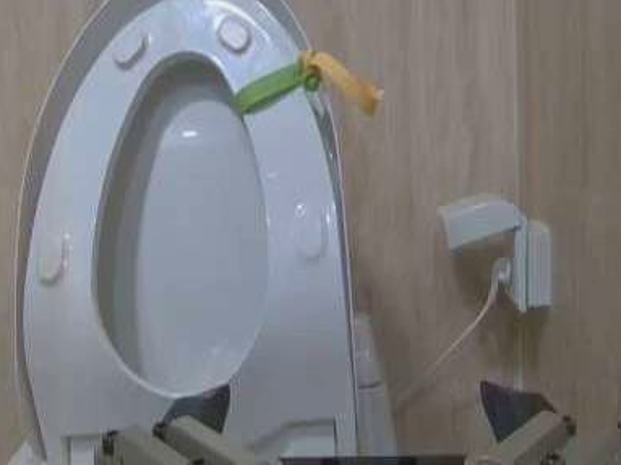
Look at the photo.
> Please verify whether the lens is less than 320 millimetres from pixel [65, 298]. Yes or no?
No
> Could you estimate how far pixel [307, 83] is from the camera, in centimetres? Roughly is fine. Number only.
60
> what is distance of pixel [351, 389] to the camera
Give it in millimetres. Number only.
570
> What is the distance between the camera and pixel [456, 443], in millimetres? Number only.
904
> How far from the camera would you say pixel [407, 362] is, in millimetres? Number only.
908
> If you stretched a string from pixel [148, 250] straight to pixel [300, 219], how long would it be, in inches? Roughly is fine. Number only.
8
